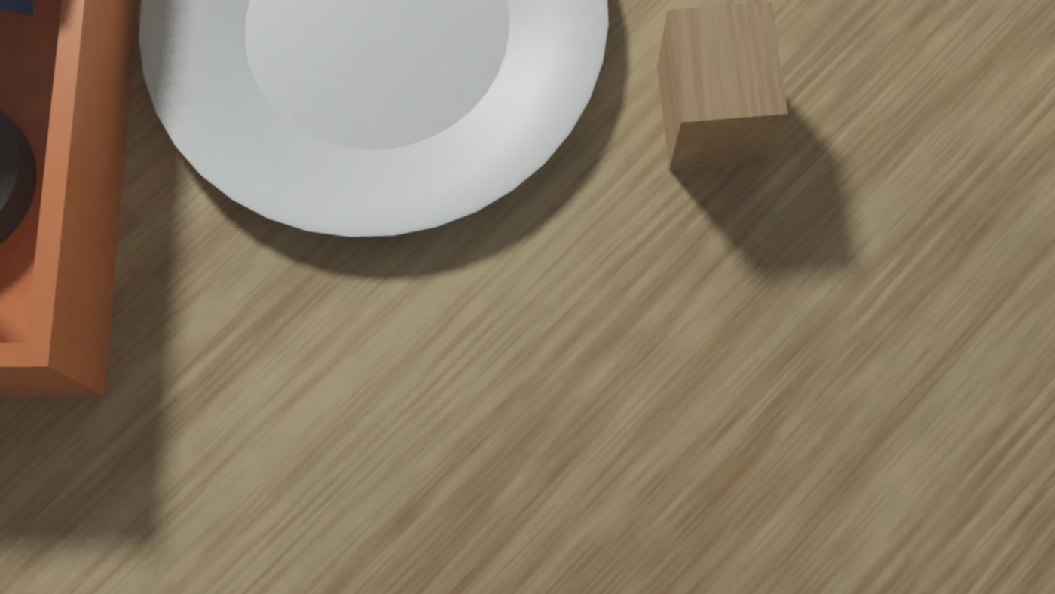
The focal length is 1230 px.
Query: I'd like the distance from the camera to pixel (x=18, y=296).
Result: 660 mm.
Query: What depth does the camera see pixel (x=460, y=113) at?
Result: 682 mm.
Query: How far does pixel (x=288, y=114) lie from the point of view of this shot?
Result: 684 mm.
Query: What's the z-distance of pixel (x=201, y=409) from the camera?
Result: 645 mm.
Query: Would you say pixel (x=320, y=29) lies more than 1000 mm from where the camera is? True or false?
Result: False.
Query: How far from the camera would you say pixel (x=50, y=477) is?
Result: 637 mm.
